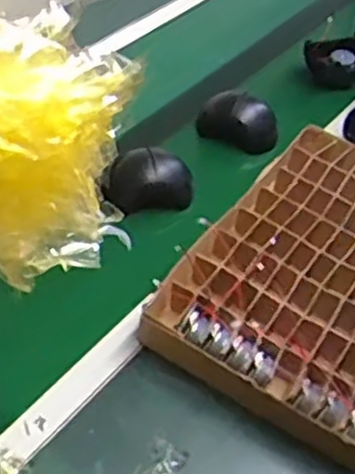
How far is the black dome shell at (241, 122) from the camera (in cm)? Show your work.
Edge pixels: (200, 110), (278, 137)
Actual span: about 13.3 cm
Apparent span = sqrt((278 - 200)^2 + (137 - 110)^2) = 83 px
Focal length: about 730 px
Distance from the camera = focal length * actual span / apparent span = 730 * 13.3 / 83 = 117.0 cm
